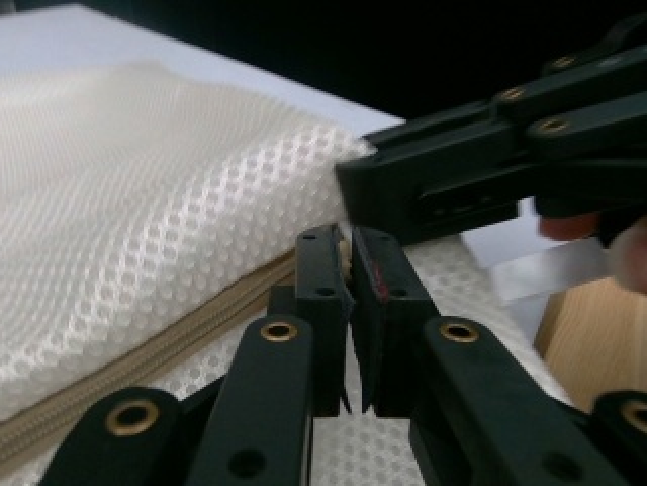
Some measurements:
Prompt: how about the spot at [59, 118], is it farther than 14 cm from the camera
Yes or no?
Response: Yes.

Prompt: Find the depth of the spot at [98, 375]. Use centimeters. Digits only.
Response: 9.6

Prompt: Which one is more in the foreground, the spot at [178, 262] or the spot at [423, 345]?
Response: spot at [423, 345]

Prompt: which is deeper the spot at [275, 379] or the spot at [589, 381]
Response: spot at [589, 381]

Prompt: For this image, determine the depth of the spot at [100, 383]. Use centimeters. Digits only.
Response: 9.6

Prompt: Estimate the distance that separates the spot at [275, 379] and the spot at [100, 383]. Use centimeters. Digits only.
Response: 5.9

